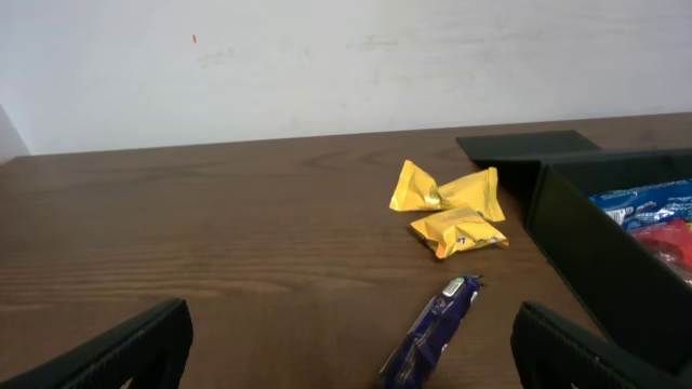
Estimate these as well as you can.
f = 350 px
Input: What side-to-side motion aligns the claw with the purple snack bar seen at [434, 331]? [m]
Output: right by 0.06 metres
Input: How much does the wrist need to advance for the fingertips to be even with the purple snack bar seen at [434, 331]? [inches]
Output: about 4 inches
